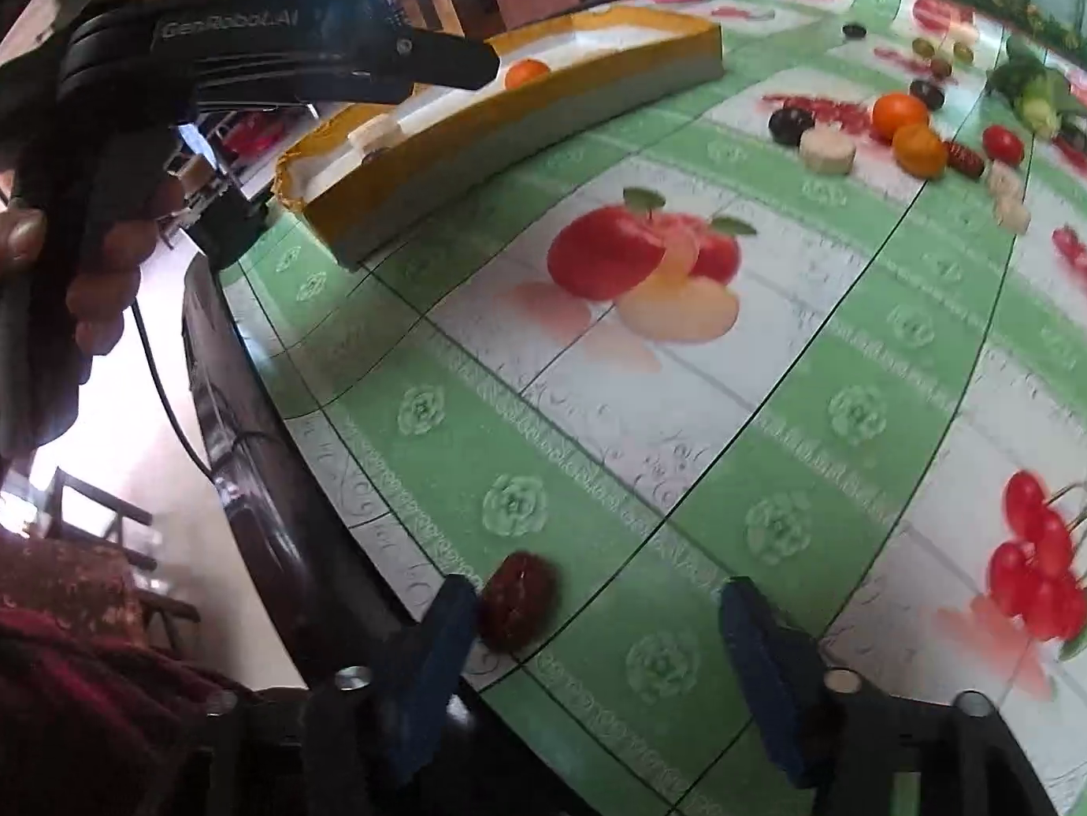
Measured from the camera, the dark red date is 13.1 centimeters away.
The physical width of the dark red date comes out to 2.2 centimeters.
